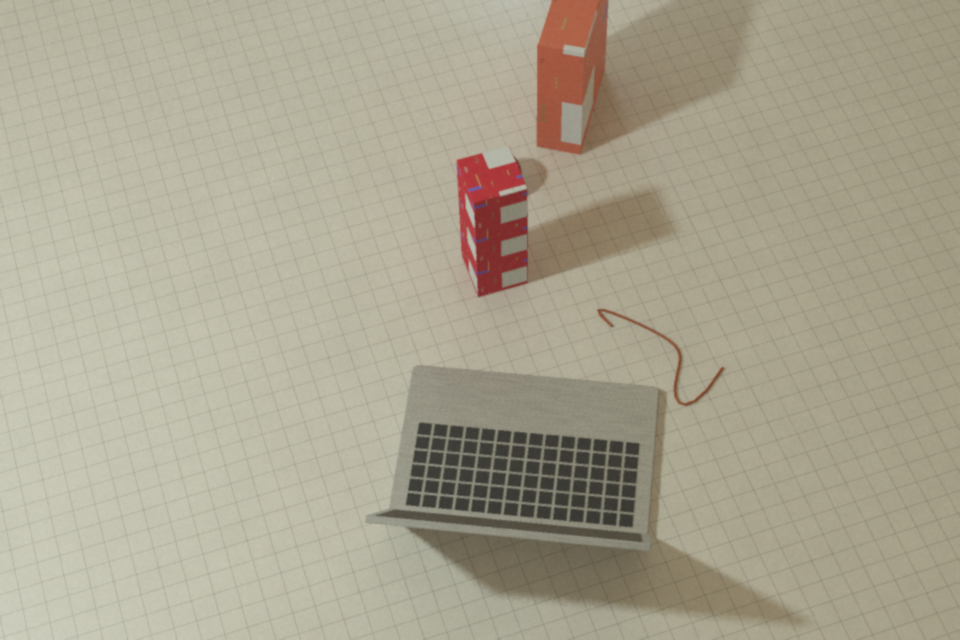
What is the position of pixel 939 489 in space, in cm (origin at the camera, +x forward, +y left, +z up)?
(206.4, -53.4, -19.7)

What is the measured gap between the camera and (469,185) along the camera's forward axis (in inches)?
81.81

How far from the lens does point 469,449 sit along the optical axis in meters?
2.093

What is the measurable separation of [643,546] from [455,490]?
0.979 feet

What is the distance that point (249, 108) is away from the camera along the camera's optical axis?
240.8 centimetres

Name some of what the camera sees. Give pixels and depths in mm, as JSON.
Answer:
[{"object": "laptop", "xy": [526, 458], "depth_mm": 2086}]

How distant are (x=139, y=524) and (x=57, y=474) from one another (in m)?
0.124

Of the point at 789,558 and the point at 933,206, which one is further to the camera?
the point at 933,206

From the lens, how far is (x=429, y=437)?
2.104m

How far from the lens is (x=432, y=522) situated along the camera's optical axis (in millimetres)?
1865

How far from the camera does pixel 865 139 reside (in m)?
2.353

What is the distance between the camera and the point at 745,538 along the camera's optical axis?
80.14 inches

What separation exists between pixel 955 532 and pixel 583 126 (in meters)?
0.705

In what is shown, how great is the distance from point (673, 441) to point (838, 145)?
1.668 feet

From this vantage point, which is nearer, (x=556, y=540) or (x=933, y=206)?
(x=556, y=540)

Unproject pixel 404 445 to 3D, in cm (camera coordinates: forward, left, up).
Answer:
(210.0, 8.9, -14.8)

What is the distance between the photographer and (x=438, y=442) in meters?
2.100

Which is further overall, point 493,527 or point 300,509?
point 300,509
